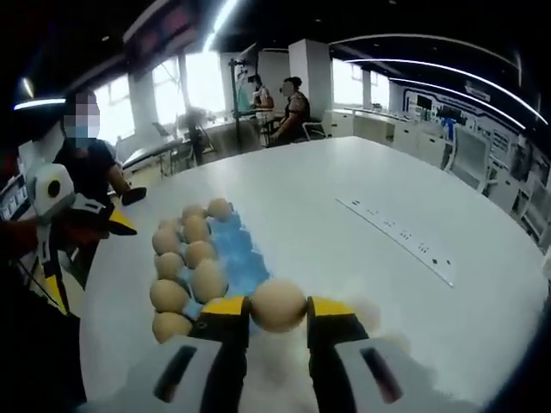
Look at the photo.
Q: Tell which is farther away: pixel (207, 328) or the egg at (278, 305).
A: the egg at (278, 305)
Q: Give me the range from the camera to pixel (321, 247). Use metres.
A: 0.265 m
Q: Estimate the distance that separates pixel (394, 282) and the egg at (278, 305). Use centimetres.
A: 18.8 cm
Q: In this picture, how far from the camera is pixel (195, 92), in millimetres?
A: 3121 mm
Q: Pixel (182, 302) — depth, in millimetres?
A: 153 mm
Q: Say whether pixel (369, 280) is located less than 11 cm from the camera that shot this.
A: no
